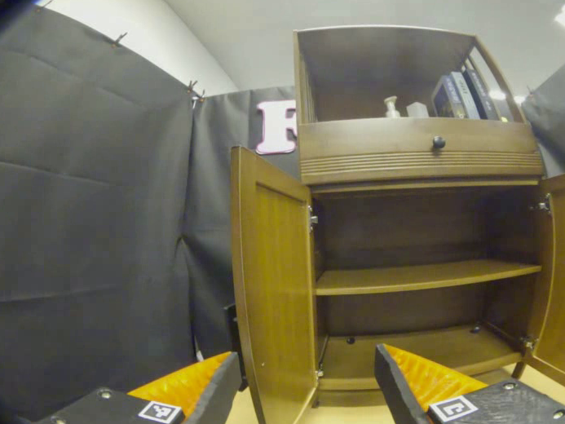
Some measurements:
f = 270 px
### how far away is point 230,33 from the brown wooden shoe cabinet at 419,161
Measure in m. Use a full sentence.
The distance separating the brown wooden shoe cabinet at 419,161 and point 230,33 is roughly 2.544 m.

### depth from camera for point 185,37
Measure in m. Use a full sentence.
Measured from the camera, point 185,37 is 1.764 m away.

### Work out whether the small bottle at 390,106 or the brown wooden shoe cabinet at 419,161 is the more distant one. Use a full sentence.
Seen from the camera, of the small bottle at 390,106 and the brown wooden shoe cabinet at 419,161 the further one is the small bottle.

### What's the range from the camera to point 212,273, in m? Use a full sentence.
The z-distance from the camera to point 212,273 is 1.096 m.

